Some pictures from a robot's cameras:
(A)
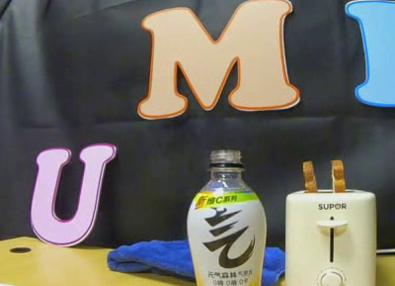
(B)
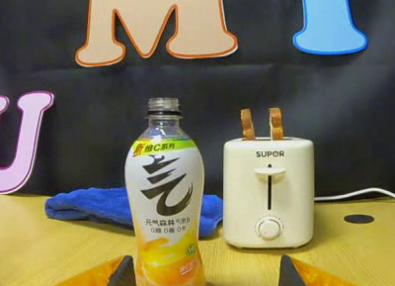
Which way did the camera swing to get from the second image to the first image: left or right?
left
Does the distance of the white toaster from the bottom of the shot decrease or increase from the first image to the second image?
increase
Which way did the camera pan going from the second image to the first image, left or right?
left
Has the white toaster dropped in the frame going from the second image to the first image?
yes
